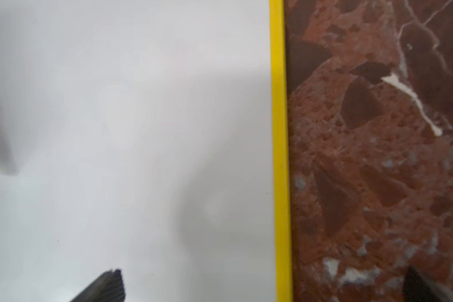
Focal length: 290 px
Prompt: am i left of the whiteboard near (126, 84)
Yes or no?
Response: No.

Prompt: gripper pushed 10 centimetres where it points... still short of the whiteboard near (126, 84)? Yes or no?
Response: No.

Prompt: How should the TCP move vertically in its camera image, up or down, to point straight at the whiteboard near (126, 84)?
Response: Up.

